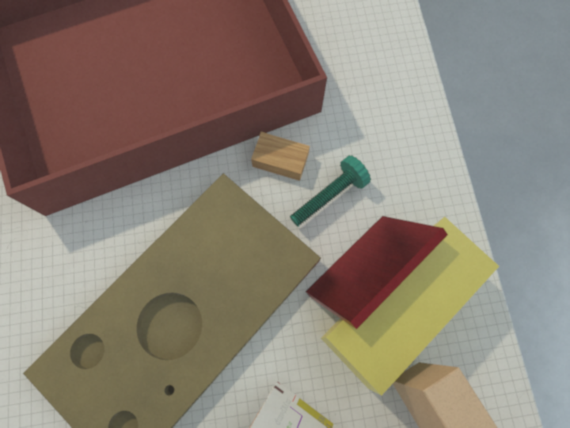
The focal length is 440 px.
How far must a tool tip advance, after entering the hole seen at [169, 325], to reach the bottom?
0.4in
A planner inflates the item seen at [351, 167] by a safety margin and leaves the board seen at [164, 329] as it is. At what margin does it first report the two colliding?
0.3in
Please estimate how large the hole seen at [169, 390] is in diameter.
0.3in
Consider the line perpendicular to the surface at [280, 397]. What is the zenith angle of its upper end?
62 degrees
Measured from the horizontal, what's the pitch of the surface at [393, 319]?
0 degrees
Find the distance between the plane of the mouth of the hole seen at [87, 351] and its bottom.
0.4in
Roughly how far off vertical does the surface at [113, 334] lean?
90 degrees
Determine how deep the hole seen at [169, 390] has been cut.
0.4in
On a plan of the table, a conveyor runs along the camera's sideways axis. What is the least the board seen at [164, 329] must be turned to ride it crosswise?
41 degrees
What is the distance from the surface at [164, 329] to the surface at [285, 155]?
6.6in
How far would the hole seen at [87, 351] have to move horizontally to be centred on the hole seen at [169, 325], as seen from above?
2.4in
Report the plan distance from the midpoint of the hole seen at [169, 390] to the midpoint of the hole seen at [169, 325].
1.8in
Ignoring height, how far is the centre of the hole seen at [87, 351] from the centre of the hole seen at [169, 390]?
2.7in
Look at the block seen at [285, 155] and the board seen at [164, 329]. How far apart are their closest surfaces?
0.9in
